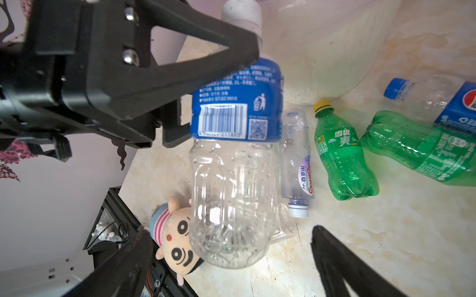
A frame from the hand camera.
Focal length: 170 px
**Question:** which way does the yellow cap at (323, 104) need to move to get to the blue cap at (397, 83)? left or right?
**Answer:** right

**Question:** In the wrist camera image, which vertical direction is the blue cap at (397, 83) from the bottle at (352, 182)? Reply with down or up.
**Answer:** up

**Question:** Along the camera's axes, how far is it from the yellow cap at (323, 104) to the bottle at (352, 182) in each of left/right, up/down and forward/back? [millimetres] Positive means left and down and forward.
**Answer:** (-7, +118, -64)

